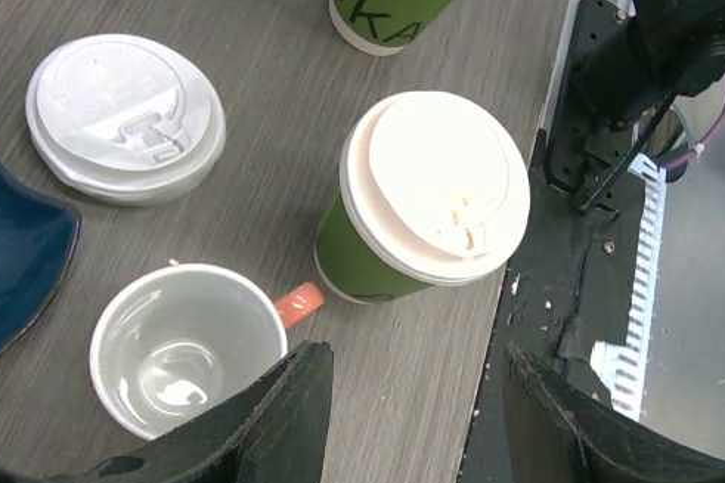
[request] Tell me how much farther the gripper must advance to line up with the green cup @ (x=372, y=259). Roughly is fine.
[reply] 0.09 metres
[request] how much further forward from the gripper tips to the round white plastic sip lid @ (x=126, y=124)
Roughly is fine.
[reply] 0.16 metres
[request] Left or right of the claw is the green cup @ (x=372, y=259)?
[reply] left
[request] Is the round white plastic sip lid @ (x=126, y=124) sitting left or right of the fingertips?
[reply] left
